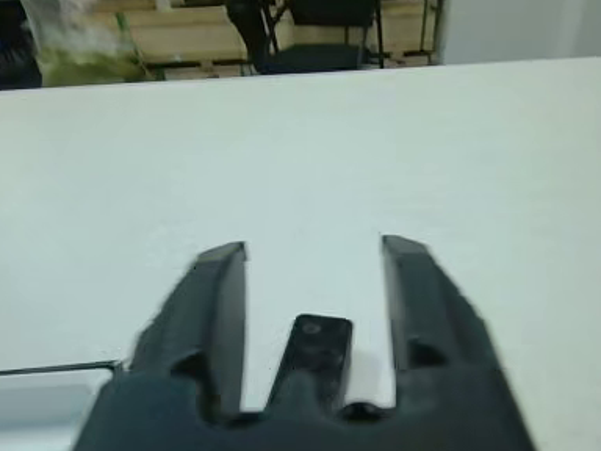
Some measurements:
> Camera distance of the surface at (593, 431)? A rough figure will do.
0.17 metres
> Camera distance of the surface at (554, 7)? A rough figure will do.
2.22 metres
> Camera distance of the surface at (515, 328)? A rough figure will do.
0.22 metres
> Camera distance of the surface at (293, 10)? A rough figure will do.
2.14 metres
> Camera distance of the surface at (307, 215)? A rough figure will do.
0.32 metres
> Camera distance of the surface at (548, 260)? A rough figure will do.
0.26 metres
